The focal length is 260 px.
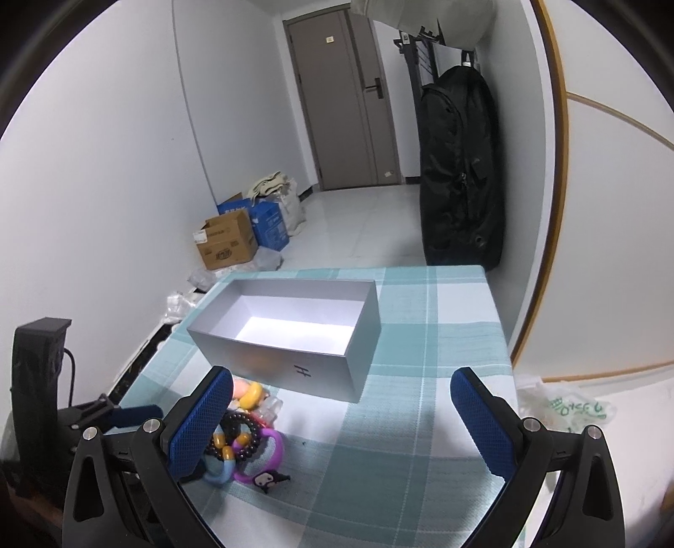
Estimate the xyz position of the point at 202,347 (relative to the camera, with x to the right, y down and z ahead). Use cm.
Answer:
(-15.2, 5.9, 24.8)

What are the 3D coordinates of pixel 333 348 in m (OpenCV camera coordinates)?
(-0.010, 0.058, 0.267)

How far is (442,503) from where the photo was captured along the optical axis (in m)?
0.123

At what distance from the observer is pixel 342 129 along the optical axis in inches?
83.92

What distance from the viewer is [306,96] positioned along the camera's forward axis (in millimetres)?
1977

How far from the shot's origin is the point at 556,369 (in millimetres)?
406

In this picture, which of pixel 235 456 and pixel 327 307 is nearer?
pixel 235 456

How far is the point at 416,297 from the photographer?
1.023 feet

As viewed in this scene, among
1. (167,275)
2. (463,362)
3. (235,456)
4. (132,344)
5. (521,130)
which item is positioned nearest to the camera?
(235,456)

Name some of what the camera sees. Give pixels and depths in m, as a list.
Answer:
- black bag (459,169): 0.371 m
- box (291,333): 0.298 m

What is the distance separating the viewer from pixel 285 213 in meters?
1.558

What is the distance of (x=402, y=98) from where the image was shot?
1797 mm

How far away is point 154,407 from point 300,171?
2488 millimetres

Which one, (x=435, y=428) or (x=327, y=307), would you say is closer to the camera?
(x=435, y=428)

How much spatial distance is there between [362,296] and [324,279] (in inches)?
1.67

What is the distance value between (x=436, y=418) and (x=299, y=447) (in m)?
0.113

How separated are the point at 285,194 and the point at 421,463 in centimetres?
160.8

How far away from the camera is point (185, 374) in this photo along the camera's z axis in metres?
0.266
